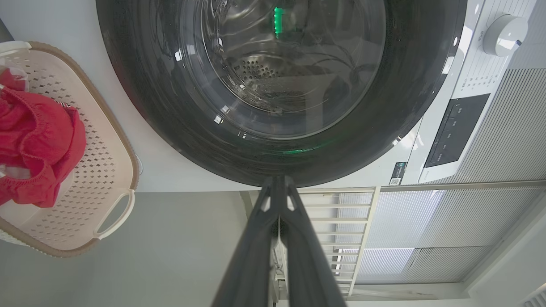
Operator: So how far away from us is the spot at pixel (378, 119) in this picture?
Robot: It's about 338 millimetres away.
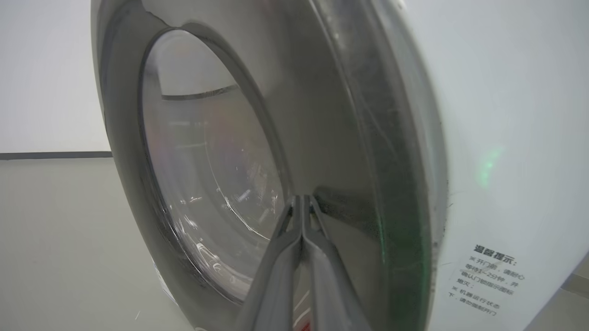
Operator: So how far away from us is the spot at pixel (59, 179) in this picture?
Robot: It's about 1052 millimetres away.
